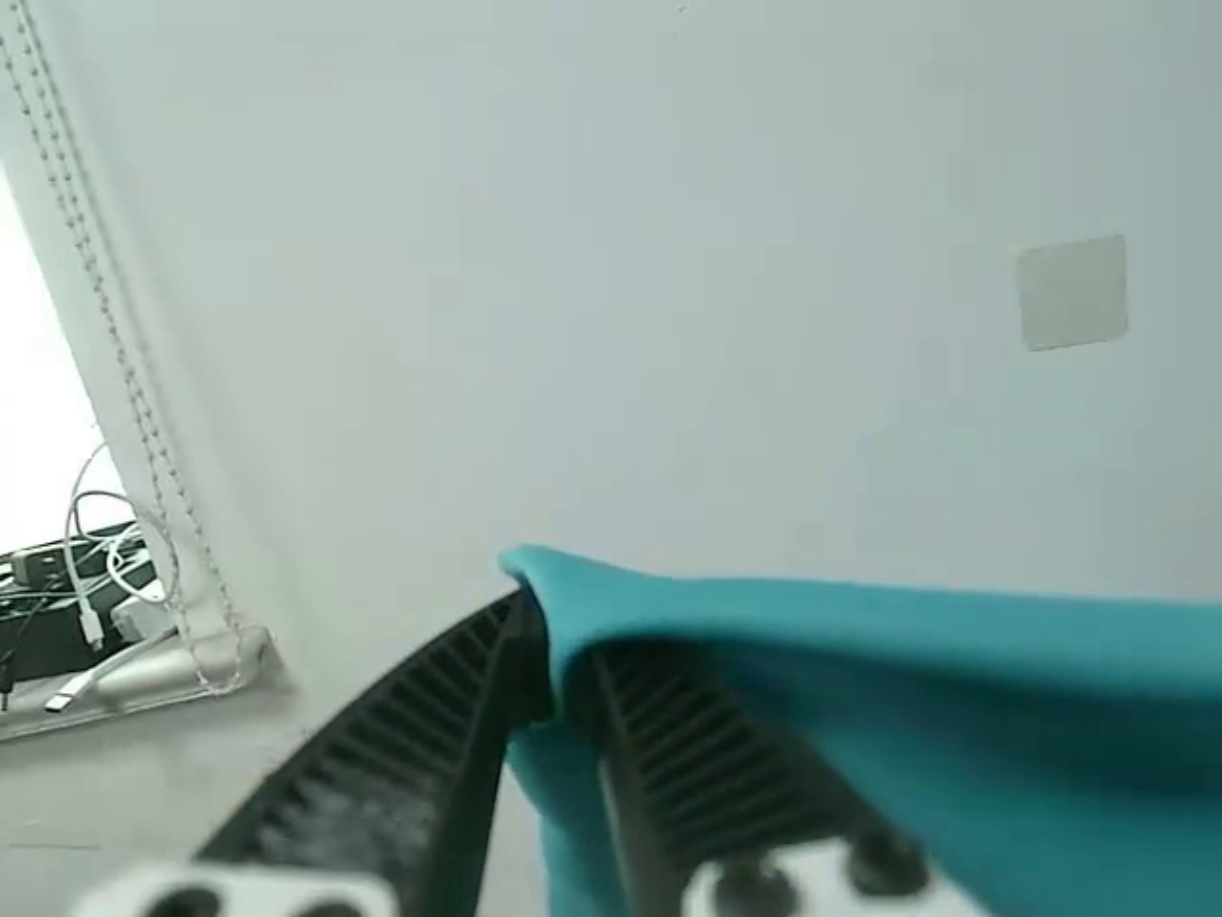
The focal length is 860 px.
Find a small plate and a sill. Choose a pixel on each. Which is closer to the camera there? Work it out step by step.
Small plate: at (1070, 289), depth ≈ 52.7 cm
Sill: at (161, 679), depth ≈ 60.9 cm
Comparison: 52.7 < 60.9
Closer: small plate
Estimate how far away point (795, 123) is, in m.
0.52
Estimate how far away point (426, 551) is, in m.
0.58
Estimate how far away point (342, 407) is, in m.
0.56
